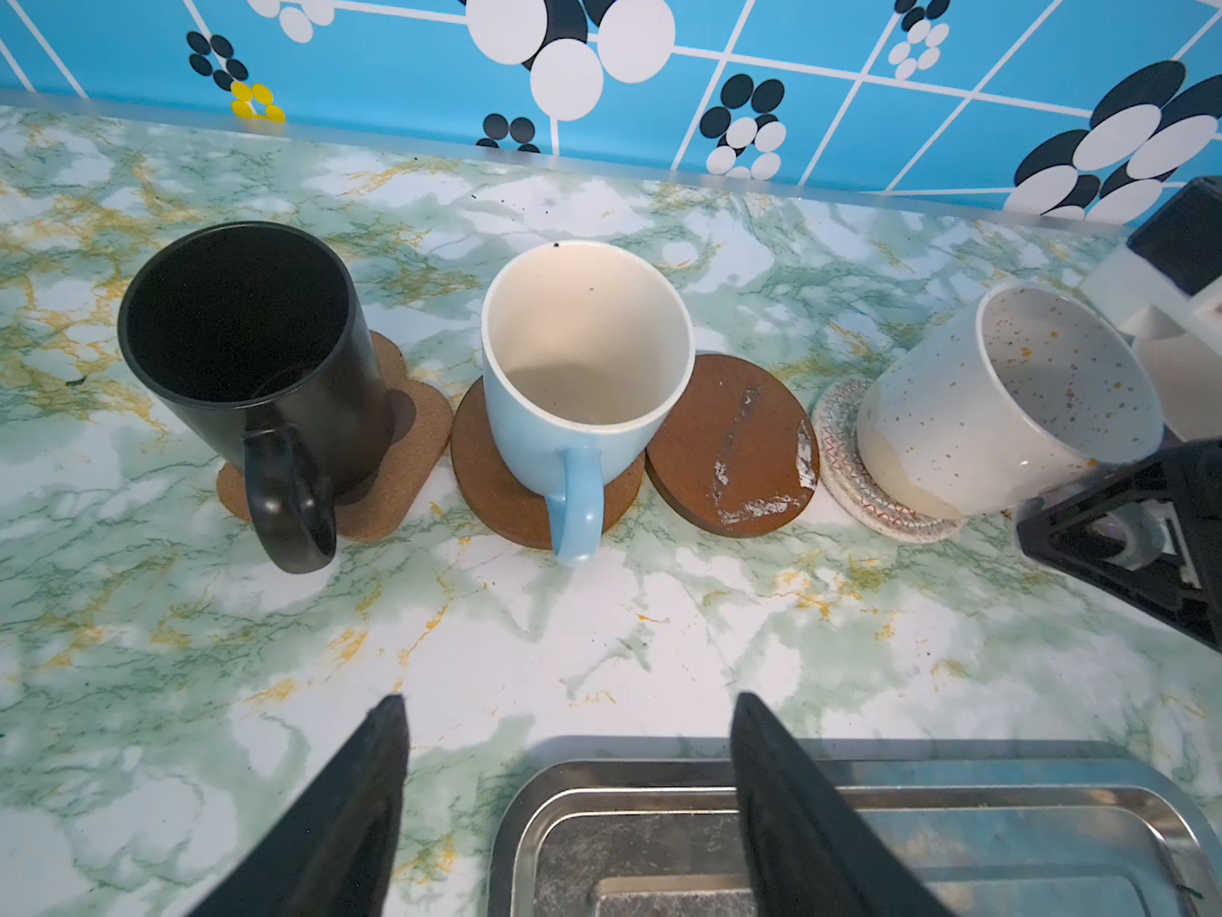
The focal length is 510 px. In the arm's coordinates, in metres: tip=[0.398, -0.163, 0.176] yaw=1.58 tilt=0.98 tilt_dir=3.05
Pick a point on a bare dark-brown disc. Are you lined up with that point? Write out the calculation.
Bare dark-brown disc: at (731, 444)
Where the gripper would land if lowered straight down: (508, 727)
Error right in the image ≈ 0.123 m
Error up in the image ≈ 0.137 m
Image right, in the arm's axes = (cos(yaw), sin(yaw)) = (cos(1.58), sin(1.58)) = (-0.009, 1.000)
Image up, in the arm's axes = (-sin(yaw), cos(yaw)) = (-1.000, -0.009)
Move = error right * image right + error up * image up = 0.123 * (-0.009, 1.000) + 0.137 * (-1.000, -0.009) = (-0.138, 0.122) m
New position = tip + move = (0.398, -0.163) + (-0.138, 0.122) = (0.260, -0.041) m
Distance to move = sqrt((-0.138)^2 + 0.122^2) = 0.184 m
Lined up (within 0.02 m)? 0.184 >= 0.02, so no
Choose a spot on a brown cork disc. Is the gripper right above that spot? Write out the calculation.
Brown cork disc: at (488, 491)
Where the gripper would land if lowered straight down: (508, 727)
Error right in the image ≈ -0.016 m
Error up in the image ≈ 0.103 m
Image right, in the arm's axes = (cos(yaw), sin(yaw)) = (cos(1.58), sin(1.58)) = (-0.009, 1.000)
Image up, in the arm's axes = (-sin(yaw), cos(yaw)) = (-1.000, -0.009)
Move = error right * image right + error up * image up = -0.016 * (-0.009, 1.000) + 0.103 * (-1.000, -0.009) = (-0.103, -0.017) m
New position = tip + move = (0.398, -0.163) + (-0.103, -0.017) = (0.295, -0.180) m
Distance to move = sqrt((-0.103)^2 + (-0.017)^2) = 0.104 m
Lined up (within 0.02 m)? 0.104 >= 0.02, so no
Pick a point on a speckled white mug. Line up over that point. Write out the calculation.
Speckled white mug: at (992, 406)
Where the gripper would land if lowered straight down: (508, 727)
Error right in the image ≈ 0.196 m
Error up in the image ≈ 0.112 m
Image right, in the arm's axes = (cos(yaw), sin(yaw)) = (cos(1.58), sin(1.58)) = (-0.009, 1.000)
Image up, in the arm's axes = (-sin(yaw), cos(yaw)) = (-1.000, -0.009)
Move = error right * image right + error up * image up = 0.196 * (-0.009, 1.000) + 0.112 * (-1.000, -0.009) = (-0.114, 0.195) m
New position = tip + move = (0.398, -0.163) + (-0.114, 0.195) = (0.284, 0.032) m
Distance to move = sqrt((-0.114)^2 + 0.195^2) = 0.226 m
Lined up before the move (within 0.02 m)? 0.226 >= 0.02, so no
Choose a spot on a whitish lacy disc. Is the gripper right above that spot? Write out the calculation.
Whitish lacy disc: at (842, 468)
Where the gripper would land if lowered straight down: (508, 727)
Error right in the image ≈ 0.194 m
Error up in the image ≈ 0.127 m
Image right, in the arm's axes = (cos(yaw), sin(yaw)) = (cos(1.58), sin(1.58)) = (-0.009, 1.000)
Image up, in the arm's axes = (-sin(yaw), cos(yaw)) = (-1.000, -0.009)
Move = error right * image right + error up * image up = 0.194 * (-0.009, 1.000) + 0.127 * (-1.000, -0.009) = (-0.129, 0.193) m
New position = tip + move = (0.398, -0.163) + (-0.129, 0.193) = (0.269, 0.030) m
Distance to move = sqrt((-0.129)^2 + 0.193^2) = 0.232 m
Lined up (within 0.02 m)? 0.232 >= 0.02, so no
